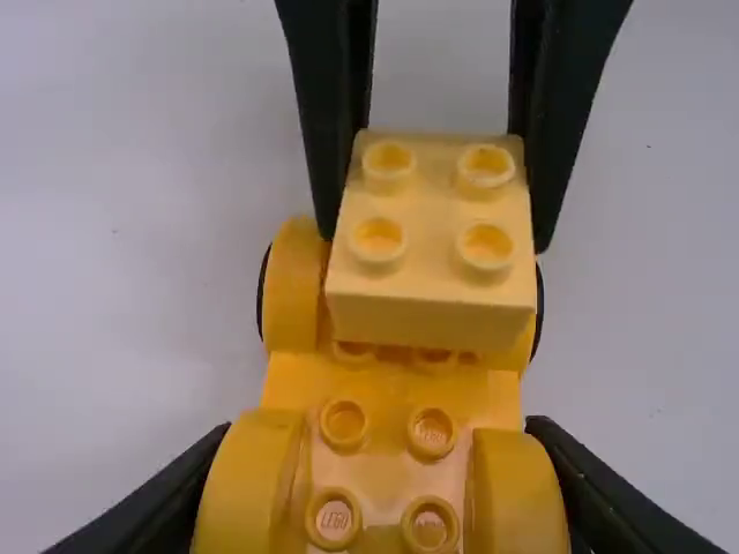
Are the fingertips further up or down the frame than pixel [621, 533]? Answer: up
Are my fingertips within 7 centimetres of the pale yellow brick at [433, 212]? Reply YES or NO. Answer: YES
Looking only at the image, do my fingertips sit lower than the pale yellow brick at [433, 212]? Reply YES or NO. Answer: YES
